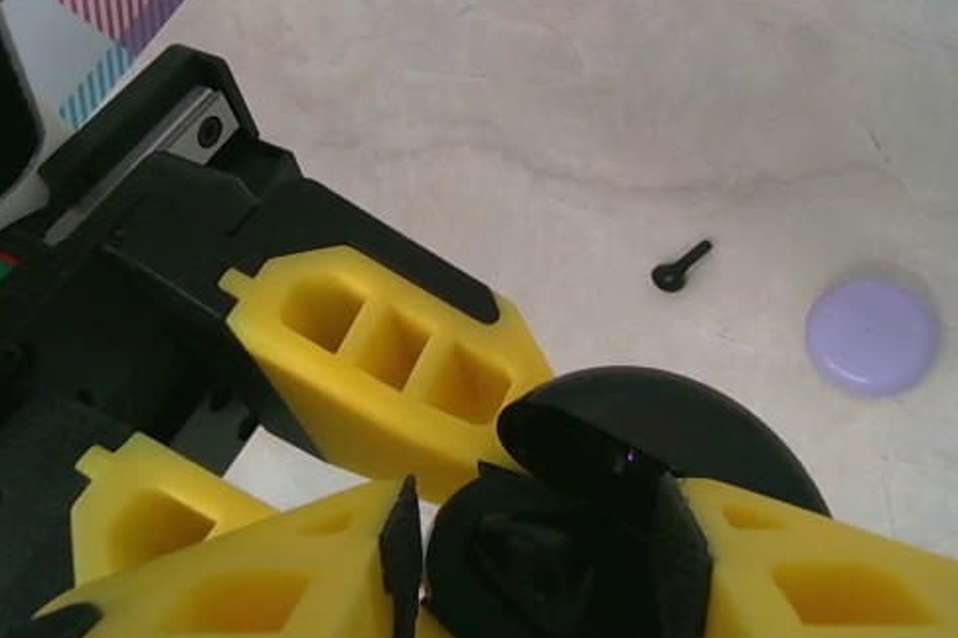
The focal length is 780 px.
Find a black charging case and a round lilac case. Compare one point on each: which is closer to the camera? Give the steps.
Black charging case: at (642, 433), depth: about 9.1 cm
Round lilac case: at (874, 334), depth: about 31.1 cm
Comparison: 9.1 < 31.1
Closer: black charging case
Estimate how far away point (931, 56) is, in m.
0.36
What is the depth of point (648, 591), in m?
0.10
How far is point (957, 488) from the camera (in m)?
0.29
